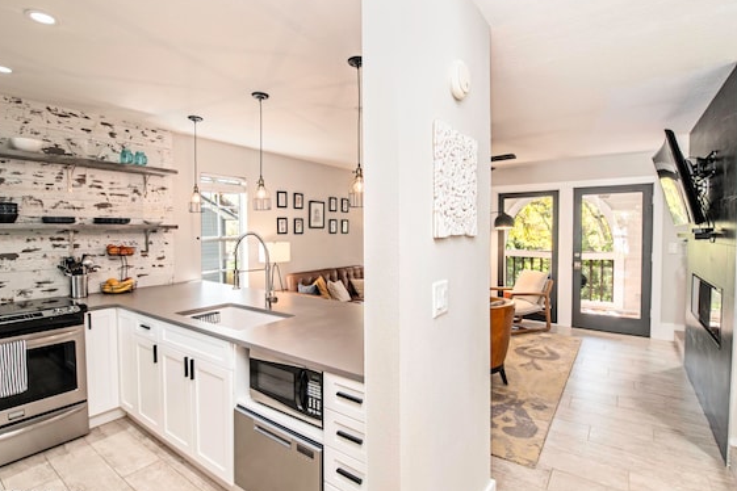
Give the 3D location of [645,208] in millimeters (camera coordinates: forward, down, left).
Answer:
(5284, -476, -3509)

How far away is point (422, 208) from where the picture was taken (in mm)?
1432

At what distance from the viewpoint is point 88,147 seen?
3.50 m

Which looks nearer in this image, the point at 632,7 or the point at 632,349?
the point at 632,7

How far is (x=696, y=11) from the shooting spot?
196cm

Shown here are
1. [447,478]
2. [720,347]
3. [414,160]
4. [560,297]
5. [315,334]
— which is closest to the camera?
[414,160]

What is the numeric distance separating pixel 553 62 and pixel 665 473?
2535mm

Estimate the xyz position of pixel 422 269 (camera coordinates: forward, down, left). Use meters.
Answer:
(1.44, 0.08, -0.19)

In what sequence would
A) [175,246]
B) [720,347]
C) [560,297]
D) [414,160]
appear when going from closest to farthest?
1. [414,160]
2. [720,347]
3. [175,246]
4. [560,297]

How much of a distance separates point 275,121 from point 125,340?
7.25 ft

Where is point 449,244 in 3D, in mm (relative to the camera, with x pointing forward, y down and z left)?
(1644, -3, -324)

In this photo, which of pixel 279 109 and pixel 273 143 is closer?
pixel 279 109

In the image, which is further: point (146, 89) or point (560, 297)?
point (560, 297)

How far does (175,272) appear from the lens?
13.8 feet

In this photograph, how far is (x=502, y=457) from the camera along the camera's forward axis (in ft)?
8.62

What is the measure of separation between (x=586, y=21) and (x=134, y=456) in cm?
358

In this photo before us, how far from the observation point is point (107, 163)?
3377 millimetres

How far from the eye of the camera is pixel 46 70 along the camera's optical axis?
257 centimetres

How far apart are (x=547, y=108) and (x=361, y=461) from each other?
3.01 metres

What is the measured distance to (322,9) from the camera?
1.91 meters

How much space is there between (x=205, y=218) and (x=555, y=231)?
467 cm

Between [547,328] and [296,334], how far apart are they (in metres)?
4.41

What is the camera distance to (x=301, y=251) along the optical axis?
19.4 feet
